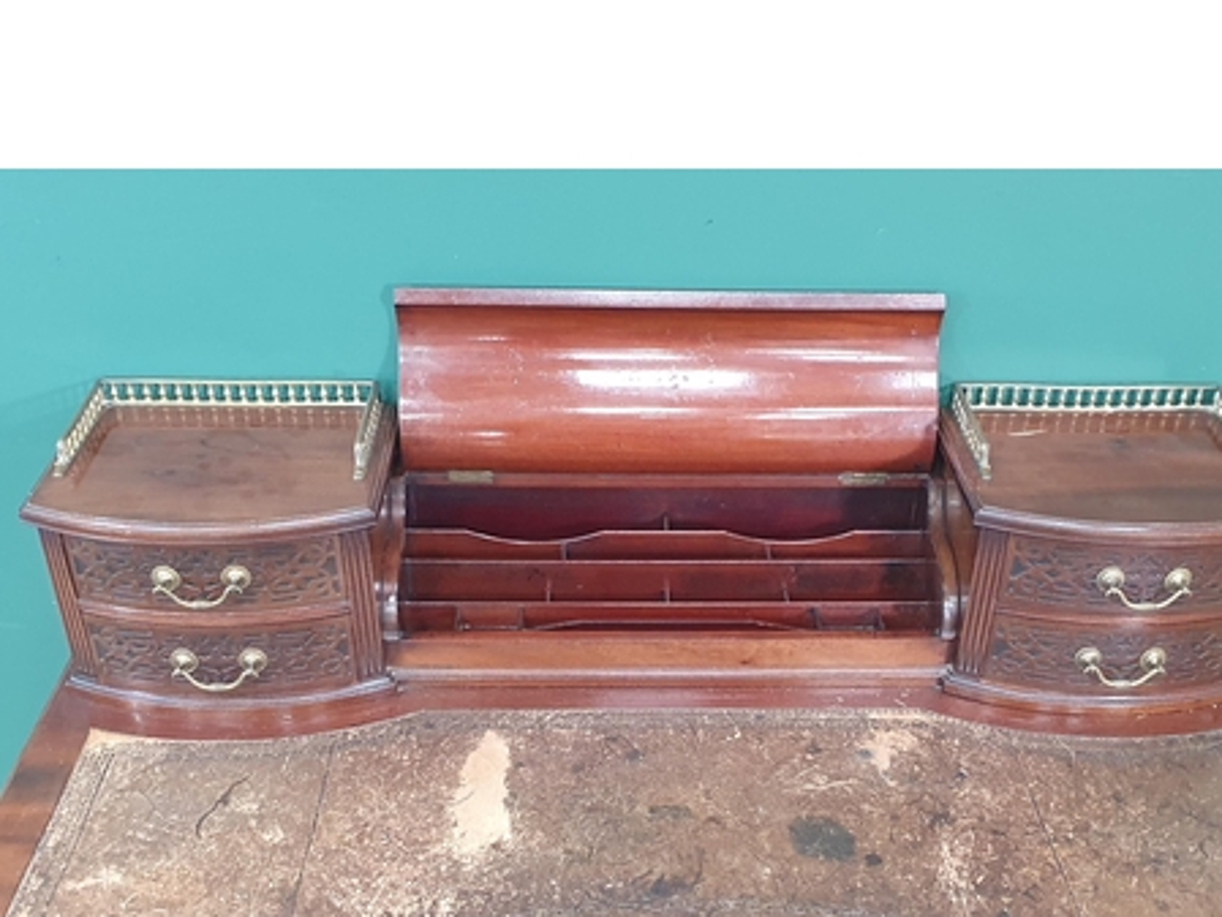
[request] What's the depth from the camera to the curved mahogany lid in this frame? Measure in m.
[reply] 1.92
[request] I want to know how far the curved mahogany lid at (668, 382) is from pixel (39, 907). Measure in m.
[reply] 0.74
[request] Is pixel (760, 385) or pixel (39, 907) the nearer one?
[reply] pixel (39, 907)
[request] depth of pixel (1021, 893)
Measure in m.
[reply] 1.69
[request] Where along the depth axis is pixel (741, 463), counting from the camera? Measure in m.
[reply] 1.94
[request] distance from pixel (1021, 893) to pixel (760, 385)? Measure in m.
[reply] 0.55
